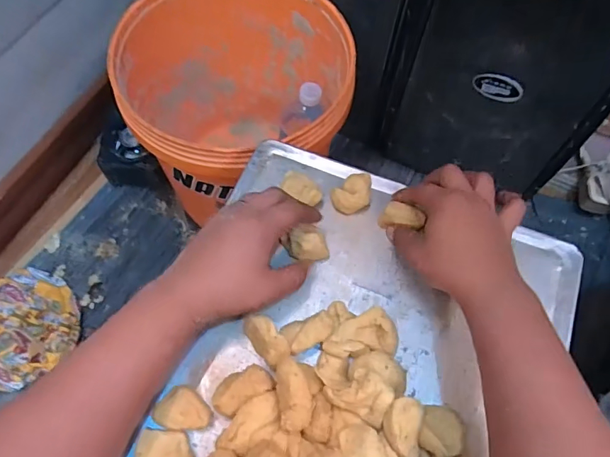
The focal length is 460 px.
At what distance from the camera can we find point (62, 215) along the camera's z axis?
82.3 cm

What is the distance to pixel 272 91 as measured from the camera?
80.6 cm

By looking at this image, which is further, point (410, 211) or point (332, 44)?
point (332, 44)

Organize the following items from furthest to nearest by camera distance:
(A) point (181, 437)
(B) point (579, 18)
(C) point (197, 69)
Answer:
1. (C) point (197, 69)
2. (B) point (579, 18)
3. (A) point (181, 437)

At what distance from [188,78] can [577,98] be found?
565mm

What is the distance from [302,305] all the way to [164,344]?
13.1cm

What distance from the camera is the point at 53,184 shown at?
817mm

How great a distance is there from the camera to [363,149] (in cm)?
89.2

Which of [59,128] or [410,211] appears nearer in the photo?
[410,211]

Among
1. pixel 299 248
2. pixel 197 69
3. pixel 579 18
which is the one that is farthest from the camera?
pixel 197 69

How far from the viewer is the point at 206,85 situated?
0.765m

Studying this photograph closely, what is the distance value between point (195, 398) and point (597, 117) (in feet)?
2.016

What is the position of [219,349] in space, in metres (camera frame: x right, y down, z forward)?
(-0.073, 0.104, 0.389)

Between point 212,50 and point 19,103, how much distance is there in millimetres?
306

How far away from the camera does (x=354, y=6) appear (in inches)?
25.84

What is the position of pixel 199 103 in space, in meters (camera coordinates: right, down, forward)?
(-0.182, -0.215, 0.786)

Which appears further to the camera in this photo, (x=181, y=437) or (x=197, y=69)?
(x=197, y=69)

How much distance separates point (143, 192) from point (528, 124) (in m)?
0.657

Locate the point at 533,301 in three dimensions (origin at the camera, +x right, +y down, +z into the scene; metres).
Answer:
(0.162, 0.052, 0.323)

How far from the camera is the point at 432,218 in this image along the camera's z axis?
1.215 ft

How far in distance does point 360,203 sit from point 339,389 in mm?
174

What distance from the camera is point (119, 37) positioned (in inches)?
22.39

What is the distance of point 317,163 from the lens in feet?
1.525
